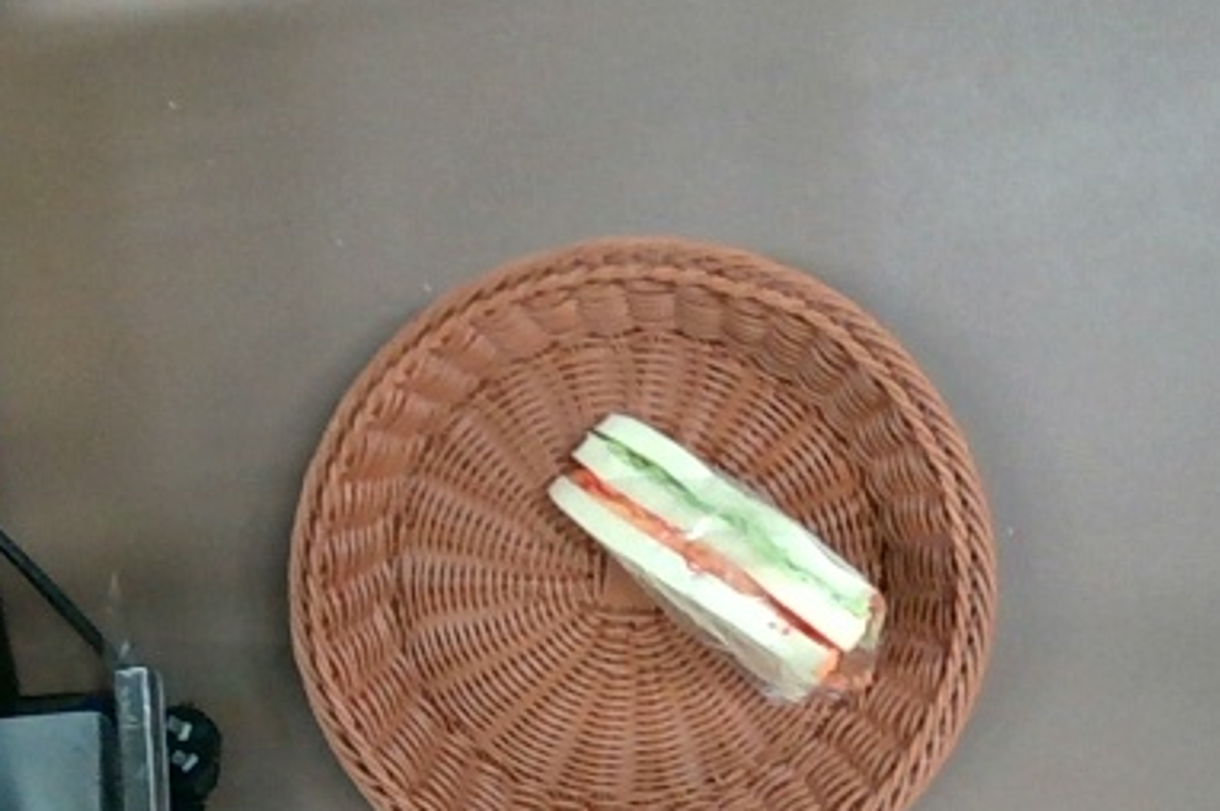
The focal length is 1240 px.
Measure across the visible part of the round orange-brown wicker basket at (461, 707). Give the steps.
Physical span ≈ 29.1 cm
Opposite edges: (292, 582), (994, 582)
Apparent span = 994 - 292 = 702 px
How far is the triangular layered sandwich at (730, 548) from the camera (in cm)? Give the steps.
Physical span ≈ 5.4 cm
Opposite edges: (677, 614), (766, 505)
Apparent span = √((766 - 677)² + (614 - 505)²) = 141 px
Distance from the camera = focal length · physical span / apparent span = 1240 · 5.4 / 141 = 47.5 cm
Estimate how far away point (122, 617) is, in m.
0.594
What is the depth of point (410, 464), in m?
0.550
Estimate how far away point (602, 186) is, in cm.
54.2
